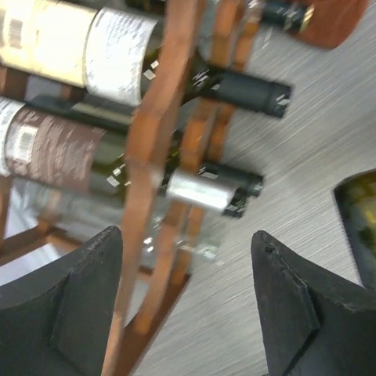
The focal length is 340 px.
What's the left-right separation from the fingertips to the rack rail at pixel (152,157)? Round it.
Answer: Measured left/right from the fingertips, the rack rail at pixel (152,157) sits 0.02 m left.
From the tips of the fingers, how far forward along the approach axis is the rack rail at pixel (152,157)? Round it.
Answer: The approach depth from the fingertips to the rack rail at pixel (152,157) is about 0.05 m.
